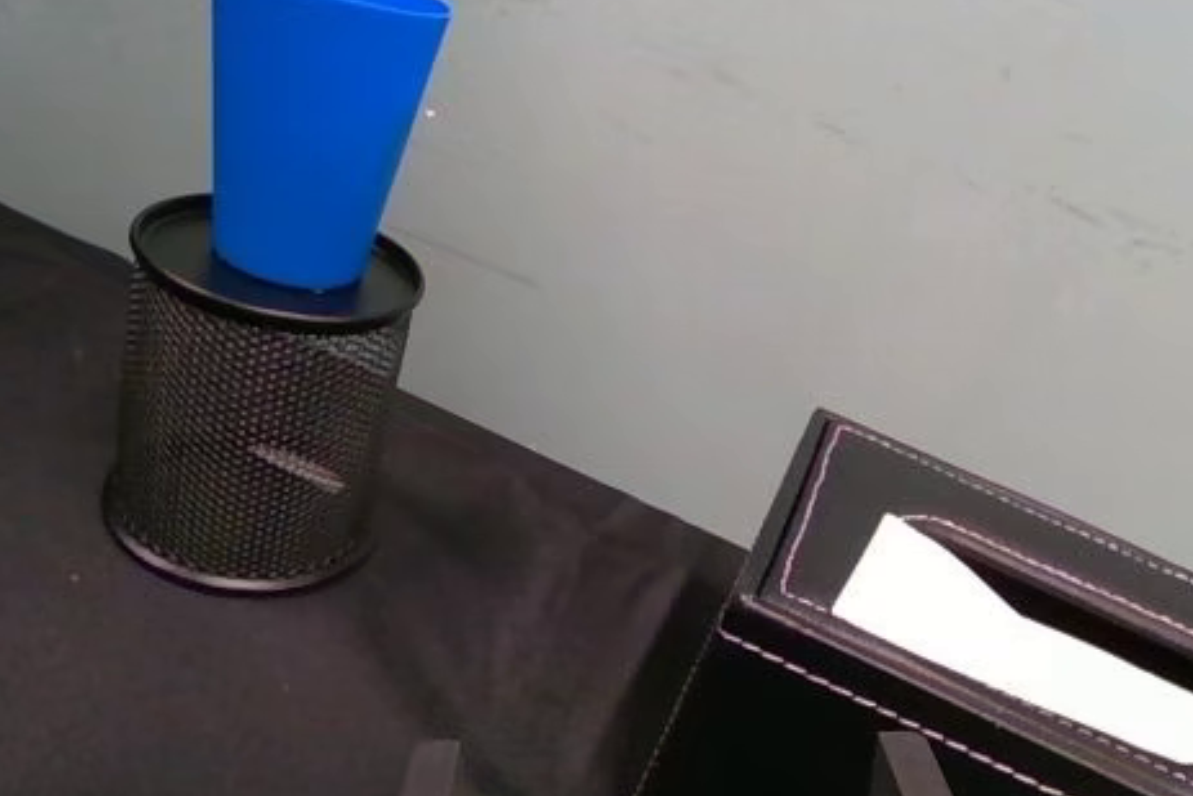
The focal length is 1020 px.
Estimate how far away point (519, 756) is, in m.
0.293
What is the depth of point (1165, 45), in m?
0.567
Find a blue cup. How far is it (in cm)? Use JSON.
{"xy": [325, 45], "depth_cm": 24.9}
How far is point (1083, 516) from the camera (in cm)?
68.1
